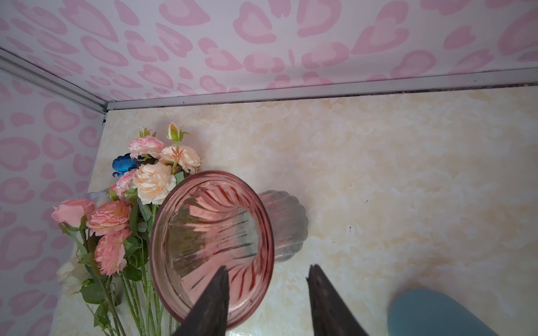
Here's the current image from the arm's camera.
Prompt: If a tag for the gripper must sit beside it facing the white rose at <154, 180>, should it go on the gripper's right or left side?
Response: Left

Prompt: Relative to the pink rose at <70, 211>, is a rightward gripper move in the camera view a move away from or toward it?
Response: Away from

Prompt: To keep a napkin apart from the white rose at <154, 180>, which side of the photo, right or left, should it be placed on?
Response: Right

Prompt: If the vase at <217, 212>'s image x-coordinate (increasing rightward) were mistakenly reported using the pink rose at <70, 211>'s, would the value be too small or too large?
Response: Too small

